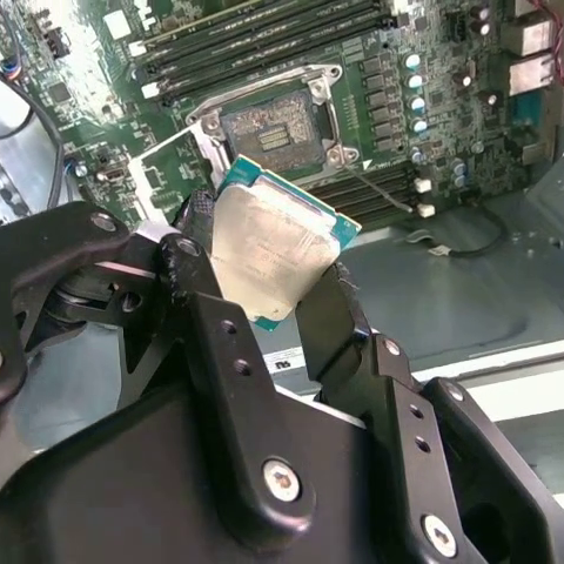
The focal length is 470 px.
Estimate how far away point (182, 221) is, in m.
0.14
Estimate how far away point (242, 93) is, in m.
0.29
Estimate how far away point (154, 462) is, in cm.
6.3
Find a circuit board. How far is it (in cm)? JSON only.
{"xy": [328, 91], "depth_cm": 28.9}
